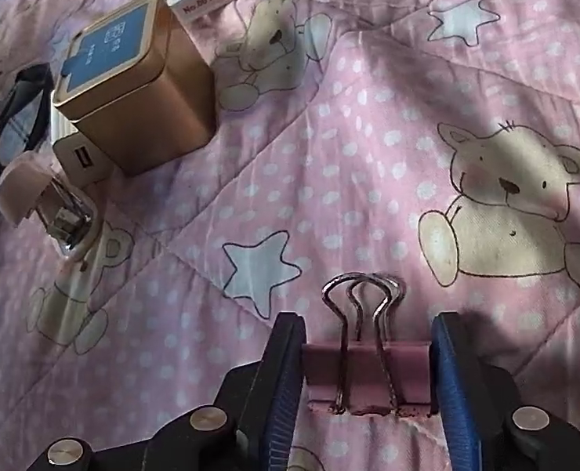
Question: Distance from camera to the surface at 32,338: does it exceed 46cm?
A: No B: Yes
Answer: A

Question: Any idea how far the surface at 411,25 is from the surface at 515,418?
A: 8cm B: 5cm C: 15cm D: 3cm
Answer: C

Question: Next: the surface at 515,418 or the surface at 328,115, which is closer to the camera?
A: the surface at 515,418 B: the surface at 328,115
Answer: A

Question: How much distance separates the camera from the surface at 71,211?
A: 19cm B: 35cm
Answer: A

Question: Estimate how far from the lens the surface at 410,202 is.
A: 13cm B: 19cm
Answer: A

